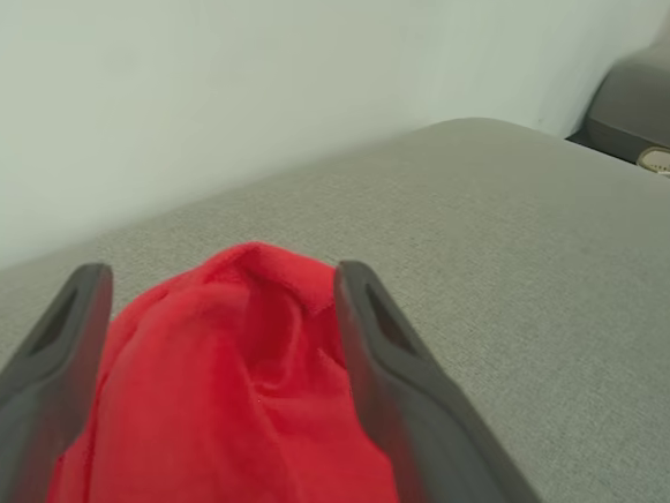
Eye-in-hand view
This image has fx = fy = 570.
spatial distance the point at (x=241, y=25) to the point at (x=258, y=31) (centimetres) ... 2.0
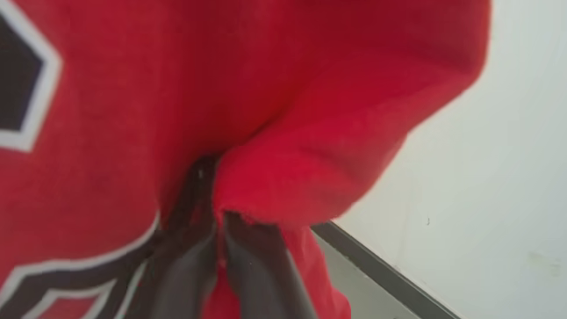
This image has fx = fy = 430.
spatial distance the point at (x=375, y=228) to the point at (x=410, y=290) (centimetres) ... 10.3
